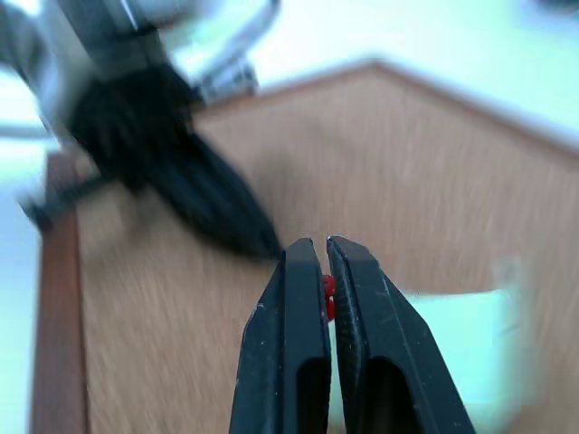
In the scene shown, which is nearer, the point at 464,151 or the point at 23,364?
the point at 23,364

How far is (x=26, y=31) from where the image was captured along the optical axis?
0.148 m

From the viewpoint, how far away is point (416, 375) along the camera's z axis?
0.186 feet

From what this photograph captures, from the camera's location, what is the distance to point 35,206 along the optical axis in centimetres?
16.0

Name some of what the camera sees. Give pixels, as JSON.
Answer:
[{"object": "red pushpin", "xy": [327, 294]}]

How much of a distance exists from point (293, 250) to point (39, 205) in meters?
0.137

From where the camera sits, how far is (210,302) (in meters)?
0.148

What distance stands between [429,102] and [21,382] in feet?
0.931

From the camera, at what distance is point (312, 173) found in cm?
20.7

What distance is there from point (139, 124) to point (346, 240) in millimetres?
114

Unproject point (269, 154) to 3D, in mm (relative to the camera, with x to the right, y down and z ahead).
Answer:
(-11, -40, 226)

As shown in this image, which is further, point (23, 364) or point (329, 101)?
point (329, 101)

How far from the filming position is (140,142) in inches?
6.39

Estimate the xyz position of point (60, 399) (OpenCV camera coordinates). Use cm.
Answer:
(-8.2, 6.6, 12.8)

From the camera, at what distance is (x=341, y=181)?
199 mm

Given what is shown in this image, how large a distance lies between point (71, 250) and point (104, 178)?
44 mm

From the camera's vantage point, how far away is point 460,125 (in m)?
0.231

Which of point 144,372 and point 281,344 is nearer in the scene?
point 281,344
